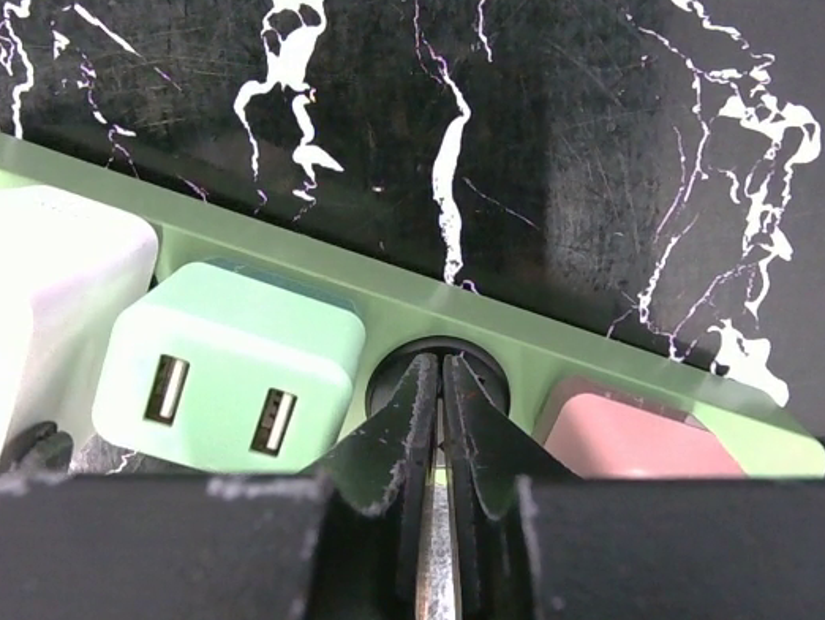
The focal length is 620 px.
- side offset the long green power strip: 0.9 cm left
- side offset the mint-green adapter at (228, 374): 3.3 cm left
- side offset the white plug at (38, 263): 6.1 cm left
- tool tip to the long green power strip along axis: 1.1 cm
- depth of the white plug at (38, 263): 9.5 cm
